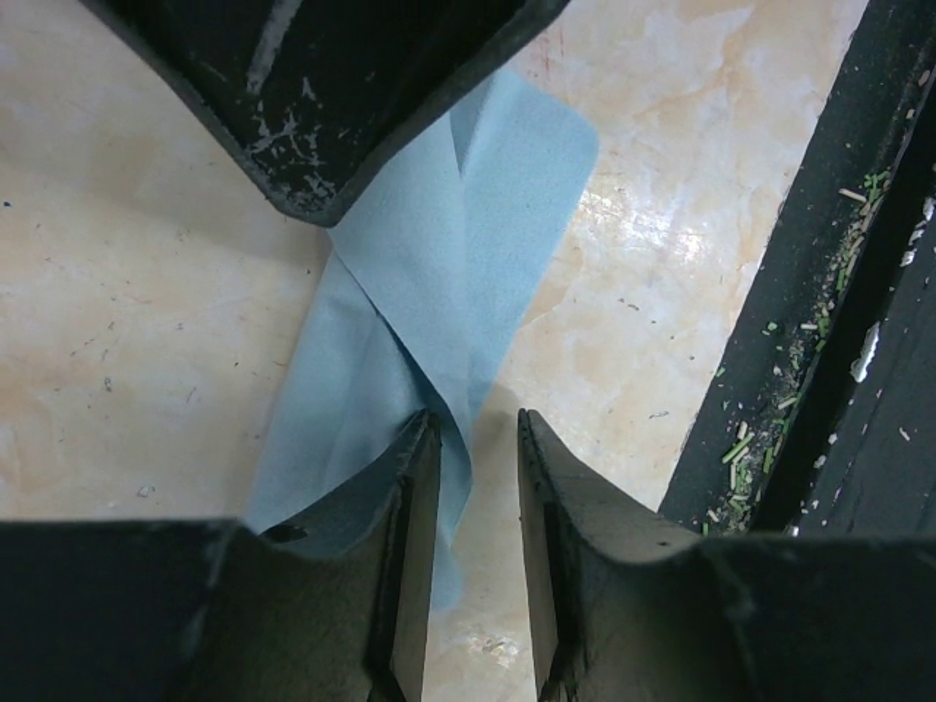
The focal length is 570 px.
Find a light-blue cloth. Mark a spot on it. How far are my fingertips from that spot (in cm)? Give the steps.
Where the fingertips would meet: at (479, 425), depth ~ 14.9 cm
Light-blue cloth: at (443, 249), depth ~ 14.2 cm
Forward = object depth - fingertip depth = 14.2 - 14.9 = -0.7 cm
Right of the fingertips ~ -0.9 cm
Down from the fingertips ~ -4.5 cm
Total distance = sqrt(forward**2 + right**2 + down**2) = sqrt((-0.7)**2 + (-0.9)**2 + (-4.5)**2) = 4.6 cm
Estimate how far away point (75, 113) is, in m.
0.136
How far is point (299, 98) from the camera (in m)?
0.084
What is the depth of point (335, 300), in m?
0.144
